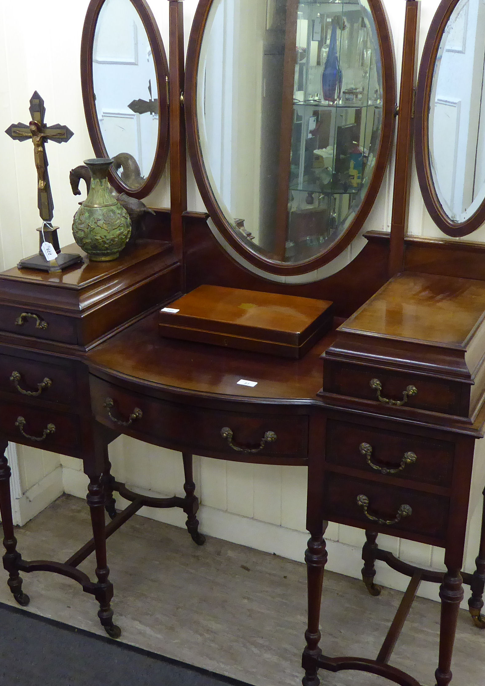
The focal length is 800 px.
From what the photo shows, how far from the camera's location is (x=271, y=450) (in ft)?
6.31

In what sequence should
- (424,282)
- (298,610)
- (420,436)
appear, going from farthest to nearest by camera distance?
(298,610) → (424,282) → (420,436)

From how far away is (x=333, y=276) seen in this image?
229 centimetres

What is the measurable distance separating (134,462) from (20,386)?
820 millimetres

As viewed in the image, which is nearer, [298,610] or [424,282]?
[424,282]

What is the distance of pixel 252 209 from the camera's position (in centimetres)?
232

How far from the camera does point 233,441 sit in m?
1.95

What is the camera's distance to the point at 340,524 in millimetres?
2433

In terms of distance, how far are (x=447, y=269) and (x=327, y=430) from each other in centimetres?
62

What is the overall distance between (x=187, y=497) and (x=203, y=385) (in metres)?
0.97

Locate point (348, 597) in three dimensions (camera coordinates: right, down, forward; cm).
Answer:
(34, 82, 256)

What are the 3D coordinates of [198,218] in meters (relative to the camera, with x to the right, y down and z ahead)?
(-0.13, -0.38, 2.43)

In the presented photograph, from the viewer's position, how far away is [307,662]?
2.11 m

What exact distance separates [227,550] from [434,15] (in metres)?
1.82

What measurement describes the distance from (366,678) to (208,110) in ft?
5.52

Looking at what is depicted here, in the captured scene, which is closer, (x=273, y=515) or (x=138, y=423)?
(x=138, y=423)

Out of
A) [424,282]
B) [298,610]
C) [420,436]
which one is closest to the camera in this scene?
[420,436]

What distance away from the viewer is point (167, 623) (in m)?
2.45

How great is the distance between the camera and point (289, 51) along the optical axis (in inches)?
84.6

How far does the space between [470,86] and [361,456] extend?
0.97 meters

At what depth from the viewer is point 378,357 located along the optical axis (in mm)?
1751

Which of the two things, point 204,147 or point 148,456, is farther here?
point 148,456

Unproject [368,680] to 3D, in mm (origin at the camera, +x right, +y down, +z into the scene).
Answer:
(355, 949, 2244)
